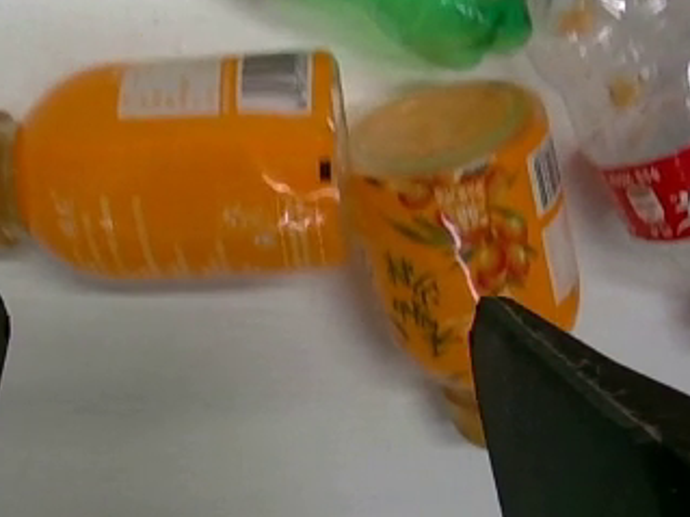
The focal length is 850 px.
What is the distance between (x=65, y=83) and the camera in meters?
0.225

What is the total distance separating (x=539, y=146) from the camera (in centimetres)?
23.7

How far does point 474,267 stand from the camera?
0.240 m

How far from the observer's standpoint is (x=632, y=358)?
34.1cm

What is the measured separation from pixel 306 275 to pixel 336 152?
86 millimetres

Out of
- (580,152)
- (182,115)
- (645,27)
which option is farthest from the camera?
(580,152)

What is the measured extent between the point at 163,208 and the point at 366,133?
0.076 meters

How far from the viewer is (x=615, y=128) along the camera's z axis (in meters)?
0.281

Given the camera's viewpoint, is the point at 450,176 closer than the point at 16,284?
Yes

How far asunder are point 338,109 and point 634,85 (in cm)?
10.7

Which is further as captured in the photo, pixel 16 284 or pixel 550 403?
pixel 16 284

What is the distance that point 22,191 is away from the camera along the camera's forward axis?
0.220 meters

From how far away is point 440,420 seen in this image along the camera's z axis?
0.322 metres

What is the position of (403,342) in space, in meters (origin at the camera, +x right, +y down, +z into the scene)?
(0.018, 0.026, 0.268)

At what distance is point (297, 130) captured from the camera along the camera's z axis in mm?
214

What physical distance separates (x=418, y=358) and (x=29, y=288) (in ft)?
0.415

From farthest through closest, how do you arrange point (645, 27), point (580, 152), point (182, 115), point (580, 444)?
point (580, 152), point (645, 27), point (182, 115), point (580, 444)

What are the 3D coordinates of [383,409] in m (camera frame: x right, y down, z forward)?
(0.014, 0.055, 0.314)

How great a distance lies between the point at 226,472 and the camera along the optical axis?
30.1 cm

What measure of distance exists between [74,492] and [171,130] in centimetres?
14.4

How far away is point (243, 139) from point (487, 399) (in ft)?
0.327

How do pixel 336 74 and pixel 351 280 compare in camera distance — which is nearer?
pixel 336 74

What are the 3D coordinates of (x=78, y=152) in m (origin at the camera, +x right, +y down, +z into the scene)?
(-0.068, -0.027, 0.211)
